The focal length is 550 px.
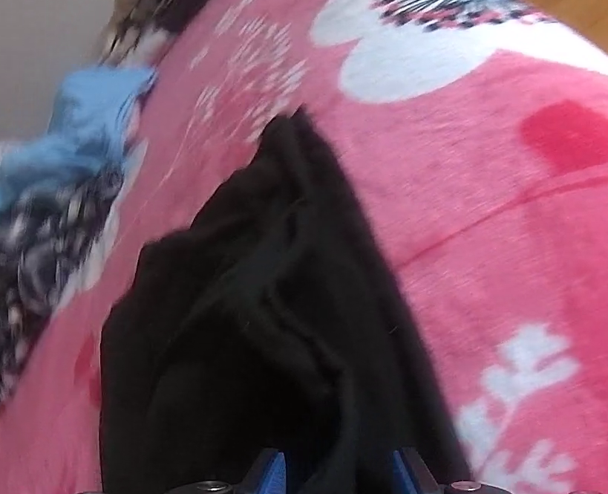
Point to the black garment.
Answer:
(256, 303)

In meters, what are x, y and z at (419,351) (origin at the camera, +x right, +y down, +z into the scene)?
(0.045, 0.040, 0.209)

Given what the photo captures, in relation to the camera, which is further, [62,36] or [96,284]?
[62,36]

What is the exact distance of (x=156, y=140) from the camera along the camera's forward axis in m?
0.600

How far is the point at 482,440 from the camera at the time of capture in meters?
0.179

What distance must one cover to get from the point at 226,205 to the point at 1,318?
436 mm

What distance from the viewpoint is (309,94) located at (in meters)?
0.375

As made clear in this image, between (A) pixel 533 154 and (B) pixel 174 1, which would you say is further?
(B) pixel 174 1

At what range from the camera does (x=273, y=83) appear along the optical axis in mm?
433

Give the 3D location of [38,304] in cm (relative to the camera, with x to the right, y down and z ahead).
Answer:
(-31.2, 5.8, 59.4)

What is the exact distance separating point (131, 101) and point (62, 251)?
0.215 meters

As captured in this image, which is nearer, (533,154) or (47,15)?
(533,154)

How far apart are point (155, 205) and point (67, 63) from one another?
55.70 inches

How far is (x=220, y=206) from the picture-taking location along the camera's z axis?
1.133 ft

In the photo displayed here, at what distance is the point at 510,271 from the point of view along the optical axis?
20.5 centimetres

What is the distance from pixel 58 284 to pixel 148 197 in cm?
18.2

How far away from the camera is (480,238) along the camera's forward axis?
22.2 centimetres

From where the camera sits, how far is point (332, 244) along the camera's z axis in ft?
0.902

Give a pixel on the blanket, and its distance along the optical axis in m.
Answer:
(567, 192), 0.206 m
